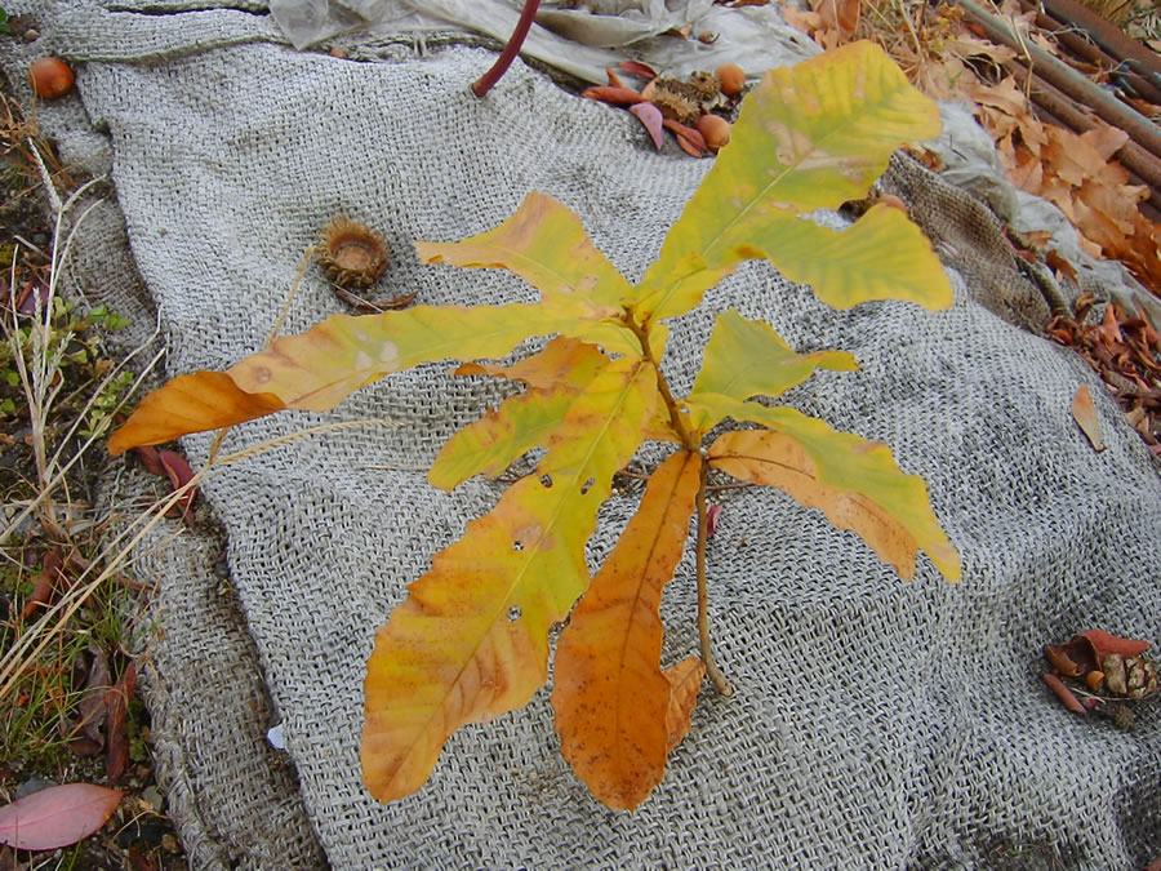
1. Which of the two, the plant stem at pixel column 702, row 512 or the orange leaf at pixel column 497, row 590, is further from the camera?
plant stem
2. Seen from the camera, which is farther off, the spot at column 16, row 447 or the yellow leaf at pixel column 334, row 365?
spot at column 16, row 447
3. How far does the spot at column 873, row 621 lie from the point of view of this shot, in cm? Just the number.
51.8
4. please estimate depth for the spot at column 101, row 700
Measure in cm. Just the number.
50.2
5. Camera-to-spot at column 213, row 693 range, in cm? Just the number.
50.5
